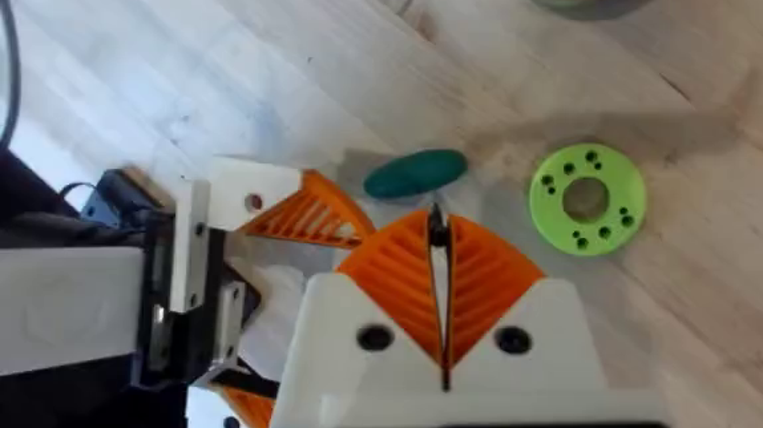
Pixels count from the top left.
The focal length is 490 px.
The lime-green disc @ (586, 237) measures 87 millimetres across.
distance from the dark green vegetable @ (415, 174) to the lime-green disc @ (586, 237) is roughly 145 millimetres
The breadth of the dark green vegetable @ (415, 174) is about 32 millimetres.
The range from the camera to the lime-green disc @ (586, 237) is 384 millimetres.
